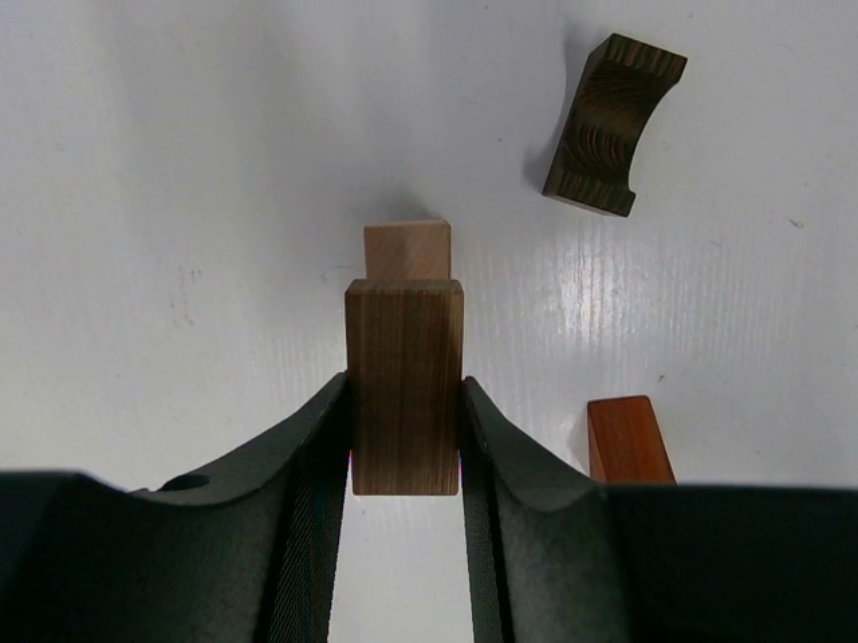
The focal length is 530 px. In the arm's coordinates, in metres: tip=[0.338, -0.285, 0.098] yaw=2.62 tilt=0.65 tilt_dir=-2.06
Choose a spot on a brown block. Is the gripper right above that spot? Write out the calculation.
Brown block: at (405, 362)
Spot straight below the gripper: (406, 387)
Error right in the picture ≈ 0.001 m
Error up in the picture ≈ 0.012 m
Picture right, in the arm's axes = (cos(yaw), sin(yaw)) = (cos(2.62), sin(2.62)) = (-0.867, 0.498)
Picture up, in the arm's axes = (-sin(yaw), cos(yaw)) = (-0.498, -0.867)
Move = error right × picture right + error up × picture up = 0.001 × (-0.867, 0.498) + 0.012 × (-0.498, -0.867) = (-0.007, -0.010) m
Goal = tip + move = (0.338, -0.285) + (-0.007, -0.010) = (0.331, -0.295) m
Distance to move = √((-0.007)² + (-0.010)²) = 0.012 m
Lined up (within 0.02 m)? 0.012 < 0.02, so yes
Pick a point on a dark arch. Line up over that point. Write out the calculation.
Dark arch: at (613, 125)
Spot straight below the gripper: (406, 387)
Error right in the picture ≈ 0.075 m
Error up in the picture ≈ 0.082 m
Picture right, in the arm's axes = (cos(yaw), sin(yaw)) = (cos(2.62), sin(2.62)) = (-0.867, 0.498)
Picture up, in the arm's axes = (-sin(yaw), cos(yaw)) = (-0.498, -0.867)
Move = error right × picture right + error up × picture up = 0.075 × (-0.867, 0.498) + 0.082 × (-0.498, -0.867) = (-0.106, -0.034) m
Goal = tip + move = (0.338, -0.285) + (-0.106, -0.034) = (0.232, -0.319) m
Distance to move = √((-0.106)² + (-0.034)²) = 0.111 m
Already lined up (within 0.02 m)? 0.111 ≥ 0.02, so no
